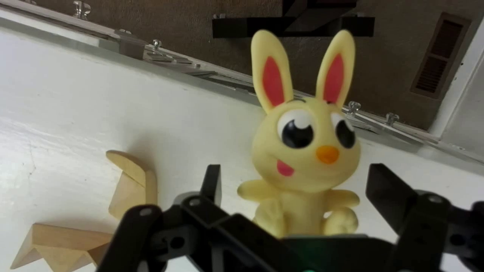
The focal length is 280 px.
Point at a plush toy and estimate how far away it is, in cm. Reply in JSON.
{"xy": [306, 158], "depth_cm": 12.5}
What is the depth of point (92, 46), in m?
0.171
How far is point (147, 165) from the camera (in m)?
0.174
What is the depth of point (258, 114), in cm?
16.8
